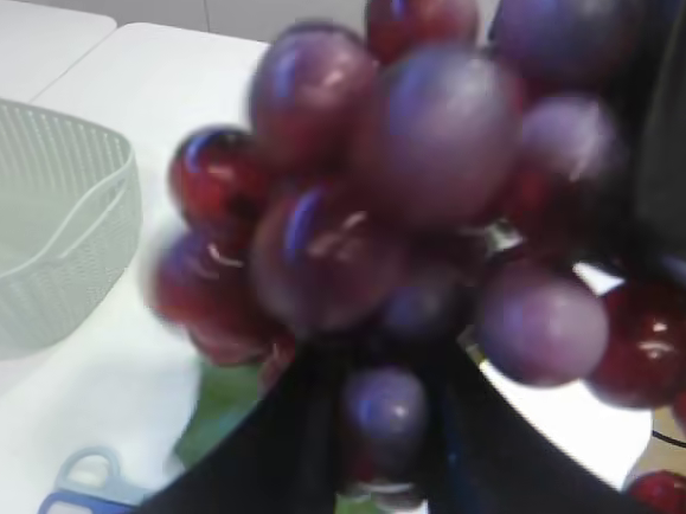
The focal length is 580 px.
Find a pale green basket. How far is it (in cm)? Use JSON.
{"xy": [51, 243], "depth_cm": 34.4}
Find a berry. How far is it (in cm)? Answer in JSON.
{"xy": [390, 418], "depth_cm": 8.5}
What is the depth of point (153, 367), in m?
0.393
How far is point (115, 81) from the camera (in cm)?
63.9
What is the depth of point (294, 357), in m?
0.105
